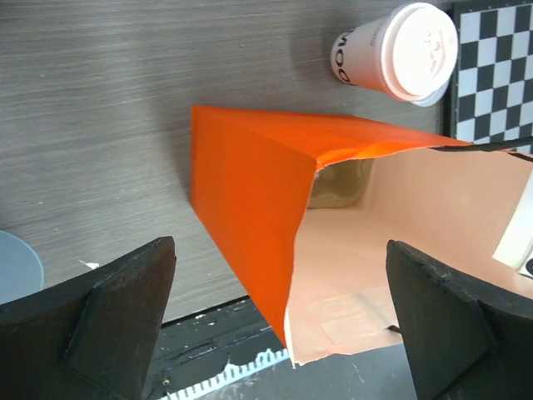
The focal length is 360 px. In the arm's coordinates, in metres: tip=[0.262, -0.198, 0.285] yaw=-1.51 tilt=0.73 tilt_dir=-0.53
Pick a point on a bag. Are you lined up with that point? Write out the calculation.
Bag: at (289, 237)
Going straight down, the gripper lands at: (169, 154)
Error right in the picture ≈ 0.017 m
Error up in the picture ≈ -0.007 m
Picture right, in the arm's axes = (cos(yaw), sin(yaw)) = (cos(-1.51), sin(-1.51)) = (0.061, -0.998)
Picture up, in the arm's axes = (-sin(yaw), cos(yaw)) = (0.998, 0.061)
Move = error right * picture right + error up * picture up = 0.017 * (0.061, -0.998) + (-0.007) * (0.998, 0.061) = (-0.006, -0.017) m
Goal = tip + move = (0.262, -0.198) + (-0.006, -0.017) = (0.256, -0.215) m
Length of the move = sqrt((-0.006)^2 + (-0.017)^2) = 0.018 m
Lined up (within 0.02 m)? 0.018 < 0.02, so yes
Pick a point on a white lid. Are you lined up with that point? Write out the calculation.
White lid: at (419, 46)
Going straight down, the gripper lands at: (169, 154)
Error right in the picture ≈ 0.217 m
Error up in the picture ≈ 0.104 m
Picture right, in the arm's axes = (cos(yaw), sin(yaw)) = (cos(-1.51), sin(-1.51)) = (0.061, -0.998)
Picture up, in the arm's axes = (-sin(yaw), cos(yaw)) = (0.998, 0.061)
Move = error right * picture right + error up * picture up = 0.217 * (0.061, -0.998) + 0.104 * (0.998, 0.061) = (0.117, -0.210) m
Goal = tip + move = (0.262, -0.198) + (0.117, -0.210) = (0.379, -0.408) m
Length of the move = sqrt(0.117^2 + (-0.210)^2) = 0.240 m
Lined up (within 0.02 m)? 0.240 >= 0.02, so no
